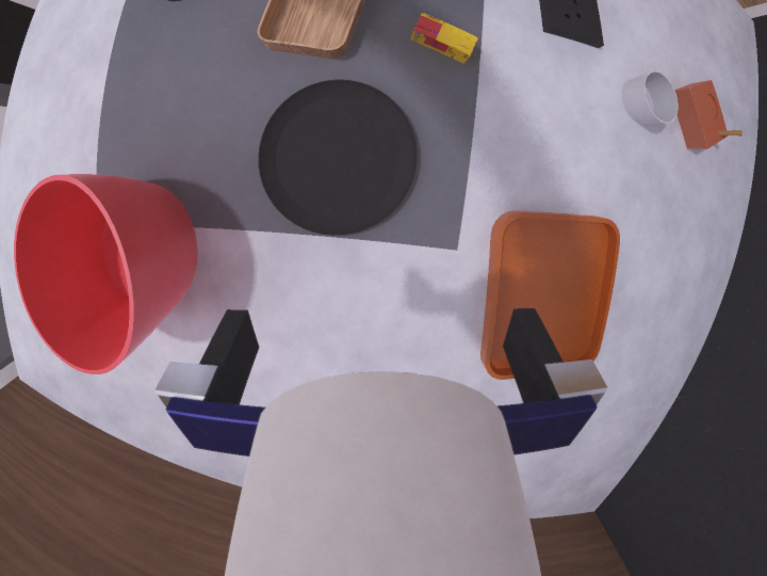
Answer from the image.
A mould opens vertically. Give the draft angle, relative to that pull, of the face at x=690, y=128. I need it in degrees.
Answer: 0 degrees
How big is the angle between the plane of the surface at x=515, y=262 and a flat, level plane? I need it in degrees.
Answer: 0 degrees
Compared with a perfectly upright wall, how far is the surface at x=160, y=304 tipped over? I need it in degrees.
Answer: 4 degrees
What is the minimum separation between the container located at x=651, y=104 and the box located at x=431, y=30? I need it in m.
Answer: 0.18 m
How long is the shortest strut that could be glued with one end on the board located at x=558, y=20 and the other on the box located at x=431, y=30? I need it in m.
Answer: 0.09 m
